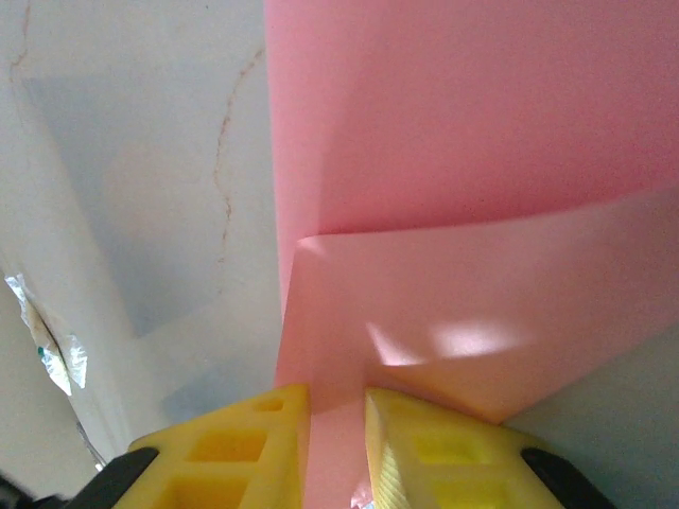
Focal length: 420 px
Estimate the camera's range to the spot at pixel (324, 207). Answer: approximately 0.079 m
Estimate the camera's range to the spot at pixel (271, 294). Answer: approximately 0.105 m
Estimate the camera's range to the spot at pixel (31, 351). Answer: approximately 0.583 m
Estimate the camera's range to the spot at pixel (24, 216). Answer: approximately 0.285 m
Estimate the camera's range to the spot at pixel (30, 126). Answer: approximately 0.193 m
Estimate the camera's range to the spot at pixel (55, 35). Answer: approximately 0.134 m
